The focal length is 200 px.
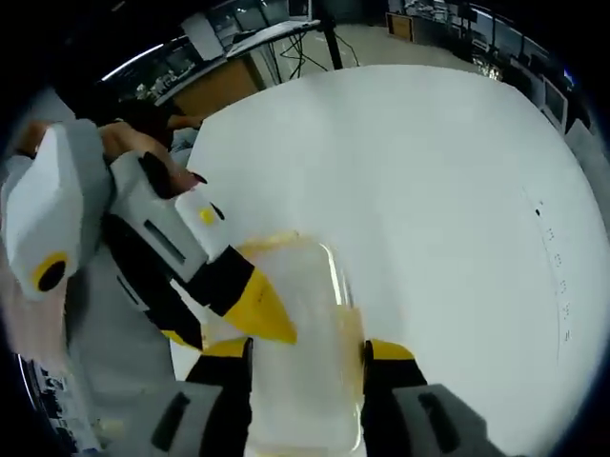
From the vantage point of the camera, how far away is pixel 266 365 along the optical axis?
0.596 feet

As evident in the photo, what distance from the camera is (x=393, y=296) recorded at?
17.6cm

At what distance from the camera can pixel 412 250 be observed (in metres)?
0.186

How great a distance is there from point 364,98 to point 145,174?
1.256ft

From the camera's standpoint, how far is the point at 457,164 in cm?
20.3

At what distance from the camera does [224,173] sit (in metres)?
0.299

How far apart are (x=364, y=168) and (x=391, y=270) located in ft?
0.432

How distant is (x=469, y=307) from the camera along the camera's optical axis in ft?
0.484

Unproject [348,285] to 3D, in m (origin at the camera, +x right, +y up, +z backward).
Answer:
(0.042, -0.040, -0.191)

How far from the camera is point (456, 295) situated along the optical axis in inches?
6.18

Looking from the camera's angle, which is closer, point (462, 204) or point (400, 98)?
point (462, 204)

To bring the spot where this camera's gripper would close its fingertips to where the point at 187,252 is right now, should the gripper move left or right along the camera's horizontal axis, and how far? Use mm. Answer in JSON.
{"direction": "left", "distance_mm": 60}

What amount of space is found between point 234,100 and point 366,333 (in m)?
1.882

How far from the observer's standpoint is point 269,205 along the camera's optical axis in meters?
0.249

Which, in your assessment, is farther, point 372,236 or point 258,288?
point 372,236

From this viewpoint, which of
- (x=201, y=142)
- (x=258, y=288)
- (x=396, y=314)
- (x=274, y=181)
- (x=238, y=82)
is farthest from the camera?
(x=238, y=82)

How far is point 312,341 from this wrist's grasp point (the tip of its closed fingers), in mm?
65

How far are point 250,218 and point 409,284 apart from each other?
20.2 cm

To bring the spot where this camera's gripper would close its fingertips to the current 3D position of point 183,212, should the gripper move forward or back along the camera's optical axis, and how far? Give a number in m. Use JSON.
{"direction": "back", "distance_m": 0.061}

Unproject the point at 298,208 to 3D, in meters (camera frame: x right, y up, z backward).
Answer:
(-0.008, 0.042, -0.236)

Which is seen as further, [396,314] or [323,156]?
[323,156]

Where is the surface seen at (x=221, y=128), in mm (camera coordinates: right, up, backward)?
(-191, 265, -371)

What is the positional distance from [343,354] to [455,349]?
0.383ft

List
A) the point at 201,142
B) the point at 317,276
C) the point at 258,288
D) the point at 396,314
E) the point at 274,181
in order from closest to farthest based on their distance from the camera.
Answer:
the point at 258,288, the point at 396,314, the point at 317,276, the point at 274,181, the point at 201,142

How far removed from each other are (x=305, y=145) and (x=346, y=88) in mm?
204

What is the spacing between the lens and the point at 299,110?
1.037 feet

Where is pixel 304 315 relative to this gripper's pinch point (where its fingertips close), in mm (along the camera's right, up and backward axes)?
(-13, -15, -63)
